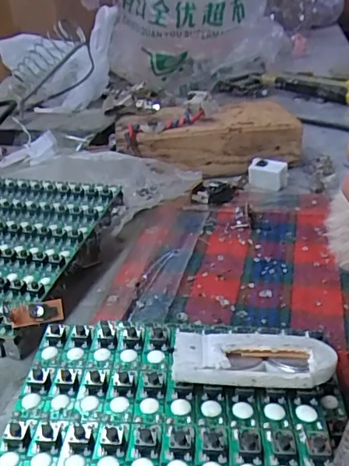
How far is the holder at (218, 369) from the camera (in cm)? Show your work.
Edge pixels: (173, 357), (337, 363)
Actual size ≈ 5.3 cm
Size in the image = √((337 - 173)² + (363 - 357)²) = 164 px
Focal length ≈ 510 px
Distance from the camera = focal length · actual size / size in the image = 510 · 5.3 / 164 = 16.5 cm
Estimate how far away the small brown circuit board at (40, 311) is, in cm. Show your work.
Edge pixels: (8, 318), (63, 308)
Actual size ≈ 2.4 cm
Size in the image = √((63 - 8)² + (318 - 308)²) = 56 px
Distance from the camera = focal length · actual size / size in the image = 510 · 2.4 / 56 = 21.9 cm
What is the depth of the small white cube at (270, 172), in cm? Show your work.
Edge pixels: (247, 174), (288, 174)
Actual size ≈ 3.0 cm
Size in the image = 288 - 247 = 41 px
Distance from the camera = focal length · actual size / size in the image = 510 · 3.0 / 41 = 37.3 cm
